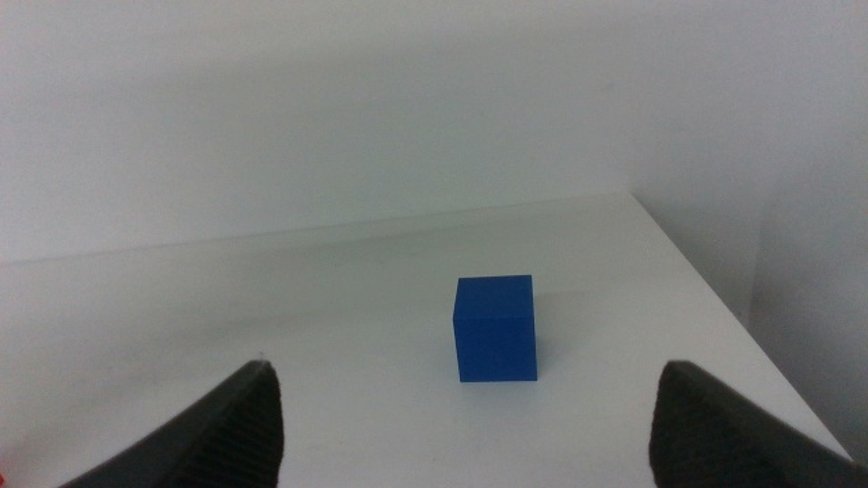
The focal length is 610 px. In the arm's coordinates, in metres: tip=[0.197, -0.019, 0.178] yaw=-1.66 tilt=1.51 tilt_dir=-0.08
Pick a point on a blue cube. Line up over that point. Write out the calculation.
Blue cube: at (495, 330)
Where the gripper would land: below the picture
Offset right in the picture: about 0.016 m
Offset up in the picture: about 0.223 m
Picture right, in the arm's axes = (cos(yaw), sin(yaw)) = (cos(-1.66), sin(-1.66)) = (-0.089, -0.996)
Picture up, in the arm's axes = (-sin(yaw), cos(yaw)) = (0.996, -0.089)
Move = offset right * picture right + offset up * picture up = 0.016 * (-0.089, -0.996) + 0.223 * (0.996, -0.089) = (0.221, -0.036) m
Goal = tip + move = (0.197, -0.019) + (0.221, -0.036) = (0.418, -0.055) m
Length of the move = sqrt(0.221^2 + (-0.036)^2) = 0.224 m
Lined up before moving (within 0.02 m)? 0.224 >= 0.02, so no
